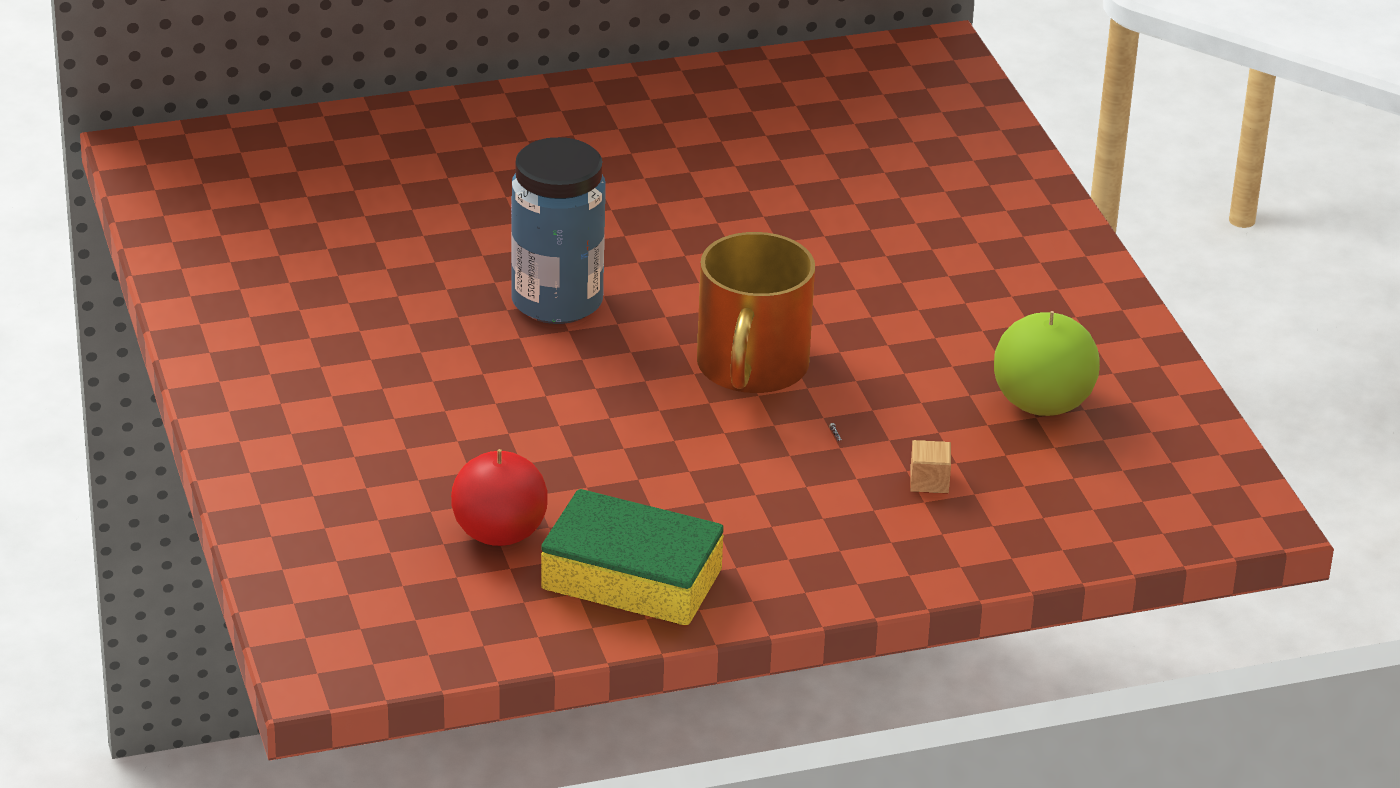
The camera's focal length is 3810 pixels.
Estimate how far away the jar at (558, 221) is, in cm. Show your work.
True span ~ 13.2 cm
Edges: (557, 323), (559, 137)
Span in pixels = sqrt((559 - 557)**2 + (323 - 137)**2) = 186 px
Depth = focal length * true span / span in pixels = 3810 * 13.2 / 186 = 270.4 cm
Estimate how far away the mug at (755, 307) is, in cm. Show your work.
True span ~ 11.4 cm
Edges: (752, 392), (759, 232)
Span in pixels = sqrt((759 - 752)**2 + (392 - 232)**2) = 160 px
Depth = focal length * true span / span in pixels = 3810 * 11.4 / 160 = 271.5 cm
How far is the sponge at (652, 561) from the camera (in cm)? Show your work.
True span ~ 11.1 cm
Edges: (547, 535), (715, 577)
Span in pixels = sqrt((715 - 547)**2 + (577 - 535)**2) = 173 px
Depth = focal length * true span / span in pixels = 3810 * 11.1 / 173 = 244.5 cm
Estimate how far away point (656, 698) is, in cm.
336.9
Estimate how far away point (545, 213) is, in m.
2.646
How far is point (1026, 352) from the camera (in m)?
2.598
